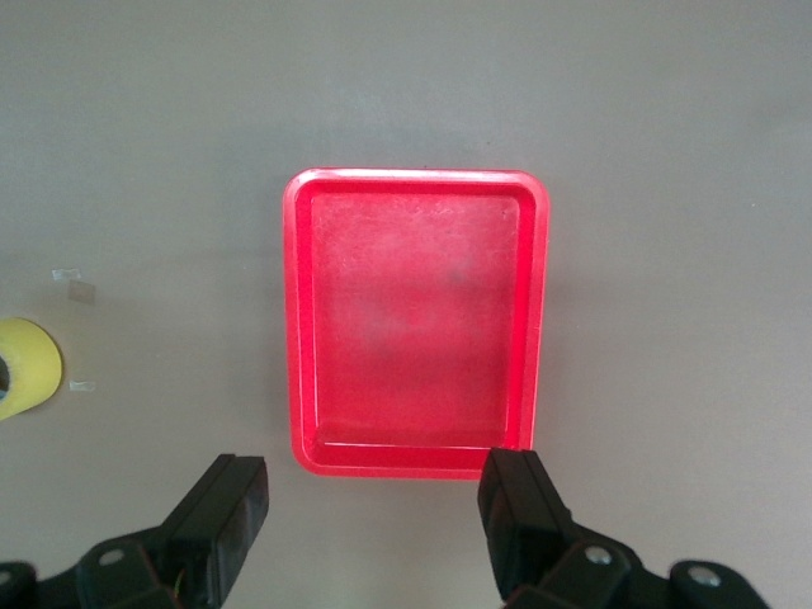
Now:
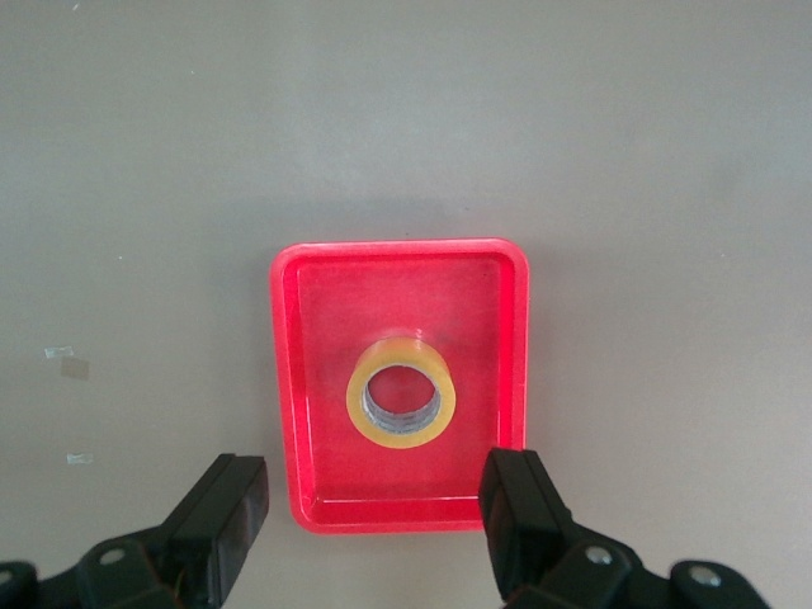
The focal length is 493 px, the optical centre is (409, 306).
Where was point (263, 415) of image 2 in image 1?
[268, 350]
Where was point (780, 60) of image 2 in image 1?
out of view
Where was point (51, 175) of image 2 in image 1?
[66, 89]
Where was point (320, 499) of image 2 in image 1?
[321, 441]
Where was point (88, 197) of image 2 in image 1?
[102, 114]
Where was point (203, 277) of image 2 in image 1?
[215, 202]
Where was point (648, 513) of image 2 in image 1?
[660, 475]
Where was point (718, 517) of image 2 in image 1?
[733, 483]
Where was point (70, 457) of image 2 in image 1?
[73, 383]
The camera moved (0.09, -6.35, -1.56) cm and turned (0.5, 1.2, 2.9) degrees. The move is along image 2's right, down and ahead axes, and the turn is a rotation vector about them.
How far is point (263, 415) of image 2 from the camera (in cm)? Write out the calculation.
In image 1: (268, 350)
Lens distortion: small
Without the rotation = (268, 350) rotated by (-0.5, -1.2, -2.9) degrees = (259, 362)
Parallax in y = 362 - 415 = -53 px
Pixels from centre = 362 - 306 = 56 px
Depth = (focal length × move down - pixels from centre × move ahead) / parallax = (493 × (-6.35) - 56 × (-1.56)) / (-53) = (-3130.55 - (-87.36)) / (-53) = -3043.19 / (-53) = 57.4 cm
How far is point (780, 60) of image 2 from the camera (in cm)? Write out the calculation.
In image 1: out of view, so can't triangulate
Depth ≈ 48.8 cm
